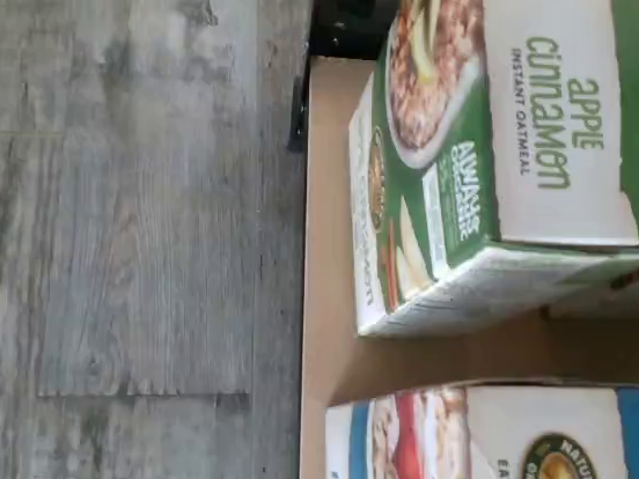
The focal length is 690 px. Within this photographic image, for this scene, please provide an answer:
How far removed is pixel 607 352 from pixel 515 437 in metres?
0.25

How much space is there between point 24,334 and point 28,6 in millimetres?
241

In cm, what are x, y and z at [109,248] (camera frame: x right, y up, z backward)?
(-14.0, -0.6, -47.0)

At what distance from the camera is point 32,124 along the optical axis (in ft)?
1.61

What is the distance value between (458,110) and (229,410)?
295 mm

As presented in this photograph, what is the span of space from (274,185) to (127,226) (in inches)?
4.09

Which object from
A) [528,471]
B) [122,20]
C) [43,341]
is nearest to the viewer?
[528,471]

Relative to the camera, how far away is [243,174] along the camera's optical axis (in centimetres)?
49.4

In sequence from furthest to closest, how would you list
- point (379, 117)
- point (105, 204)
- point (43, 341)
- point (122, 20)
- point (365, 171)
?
point (122, 20)
point (105, 204)
point (43, 341)
point (365, 171)
point (379, 117)

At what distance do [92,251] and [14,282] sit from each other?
5.2cm

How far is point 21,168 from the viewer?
1.579ft

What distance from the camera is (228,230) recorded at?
0.48m

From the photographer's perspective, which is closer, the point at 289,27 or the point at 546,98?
the point at 546,98

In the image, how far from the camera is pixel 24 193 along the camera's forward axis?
0.48m

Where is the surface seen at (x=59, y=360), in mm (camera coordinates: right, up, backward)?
(-165, -77, -446)

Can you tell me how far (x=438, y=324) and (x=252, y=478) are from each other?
0.18m

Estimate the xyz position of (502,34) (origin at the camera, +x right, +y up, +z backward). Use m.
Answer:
(0.055, 0.061, -0.209)

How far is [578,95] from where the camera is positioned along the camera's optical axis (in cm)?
20.8

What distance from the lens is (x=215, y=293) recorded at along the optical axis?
1.535 feet

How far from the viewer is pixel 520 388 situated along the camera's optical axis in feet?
0.60

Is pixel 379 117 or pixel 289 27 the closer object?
pixel 379 117

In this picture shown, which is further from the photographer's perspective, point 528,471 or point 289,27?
point 289,27

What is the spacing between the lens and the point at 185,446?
438 mm
